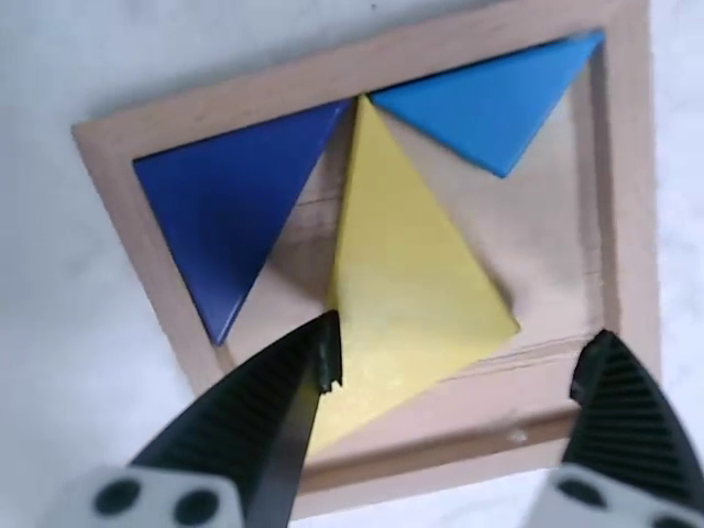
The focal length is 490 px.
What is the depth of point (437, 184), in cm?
12.4
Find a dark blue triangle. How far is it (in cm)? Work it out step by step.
Position in the image: (221, 193)
Opposite edges: (153, 155), (284, 224)
Apparent size = √((284 - 153)² + (224 - 155)²) = 148 px
Actual size ≈ 3.4 cm
Depth = focal length · actual size / apparent size = 490 · 3.4 / 148 = 11.3 cm
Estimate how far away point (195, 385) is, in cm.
13.9
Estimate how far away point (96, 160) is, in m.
0.114
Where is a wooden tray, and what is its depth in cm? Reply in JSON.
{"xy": [561, 231], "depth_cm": 12.7}
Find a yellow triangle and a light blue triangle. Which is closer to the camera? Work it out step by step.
Yellow triangle: pixel (421, 308), depth ≈ 13.2 cm
Light blue triangle: pixel (485, 109), depth ≈ 11.2 cm
Comparison: 11.2 < 13.2
Answer: light blue triangle
